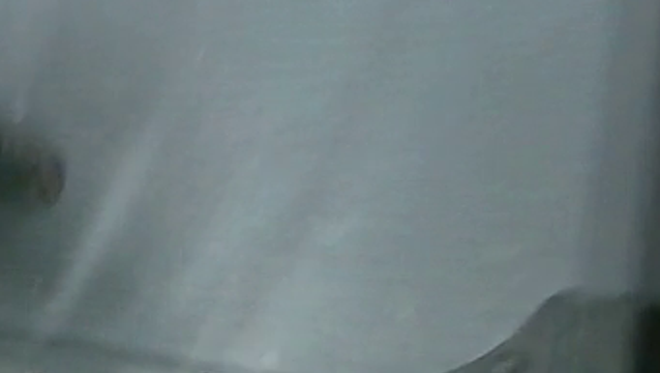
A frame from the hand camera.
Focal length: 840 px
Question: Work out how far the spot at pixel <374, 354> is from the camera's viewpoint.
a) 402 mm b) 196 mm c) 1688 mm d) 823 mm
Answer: b) 196 mm

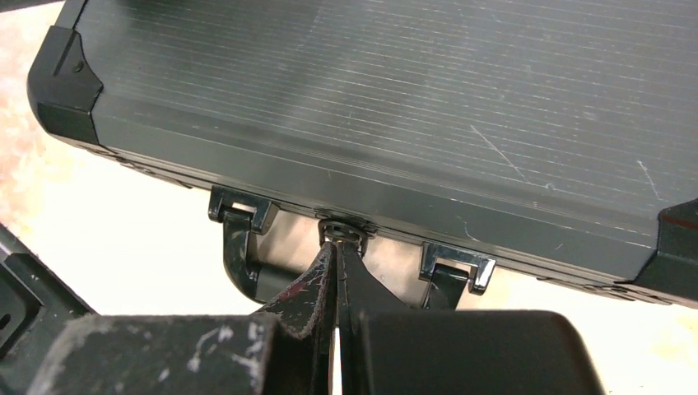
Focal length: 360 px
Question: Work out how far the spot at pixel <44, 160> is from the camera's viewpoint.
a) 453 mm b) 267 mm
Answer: b) 267 mm

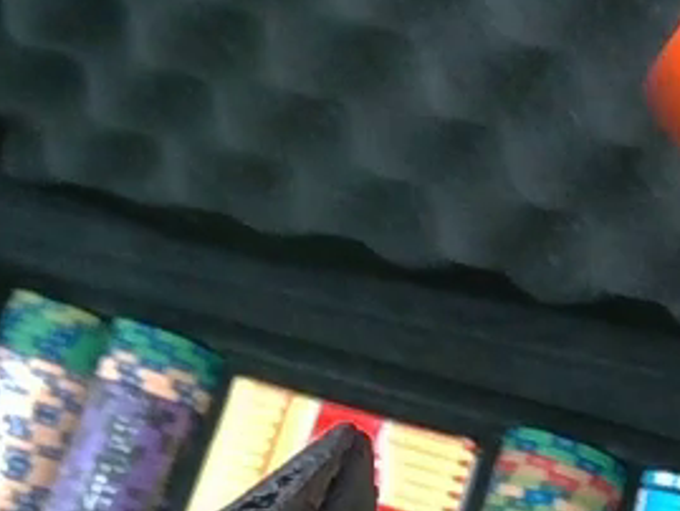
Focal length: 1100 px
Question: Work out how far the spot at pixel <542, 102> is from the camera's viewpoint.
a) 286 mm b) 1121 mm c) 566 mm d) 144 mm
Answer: a) 286 mm

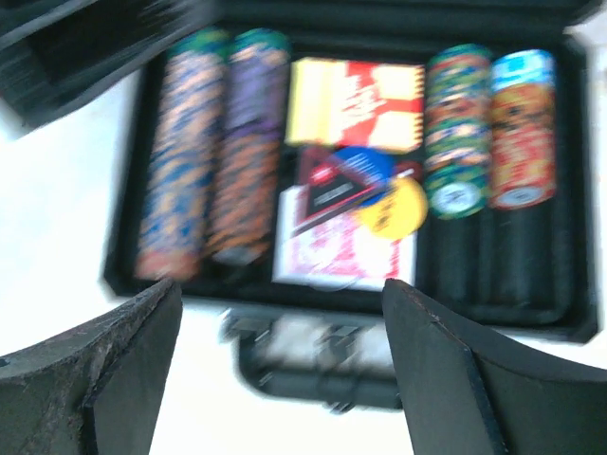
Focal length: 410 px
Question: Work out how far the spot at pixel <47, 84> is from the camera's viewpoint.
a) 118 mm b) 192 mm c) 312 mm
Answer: a) 118 mm

